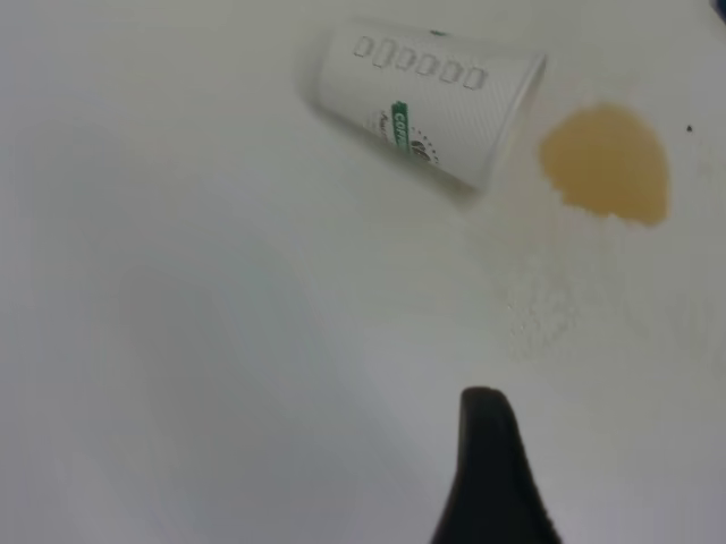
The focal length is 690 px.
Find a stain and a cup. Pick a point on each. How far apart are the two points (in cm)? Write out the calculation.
Stain: at (604, 162), depth ≈ 47.8 cm
Cup: at (425, 102), depth ≈ 40.4 cm
Offset in the image plane ≈ 12.9 cm
Depth offset = 47.8 - 40.4 = 7.4 cm
Straight-line distance = sqrt(offset in the image plane^2 + depth offset^2) = sqrt(12.9^2 + 7.4^2) = 14.9 cm
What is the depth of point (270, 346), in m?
0.44
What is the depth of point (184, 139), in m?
0.47
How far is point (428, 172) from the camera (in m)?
0.47
